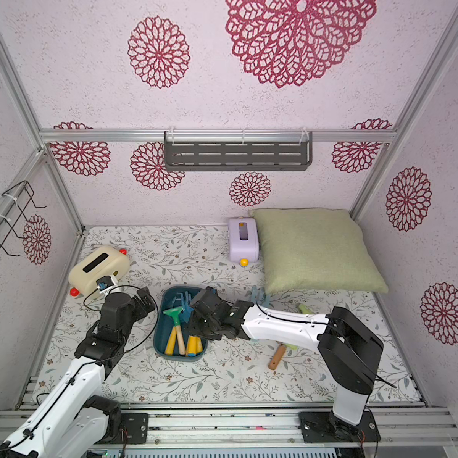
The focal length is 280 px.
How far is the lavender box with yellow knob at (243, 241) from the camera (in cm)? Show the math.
Edges: (227, 241), (259, 241)
True span ≈ 11.8 cm
Span in the image = 259 - 227 = 32 px
Depth = focal length * true span / span in the image = 280 * 11.8 / 32 = 103.2 cm
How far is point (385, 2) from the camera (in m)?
0.71
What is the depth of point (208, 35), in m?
0.75
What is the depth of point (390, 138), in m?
0.96
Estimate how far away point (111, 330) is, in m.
0.61
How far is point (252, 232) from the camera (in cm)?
108.6
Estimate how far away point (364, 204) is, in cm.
115.6
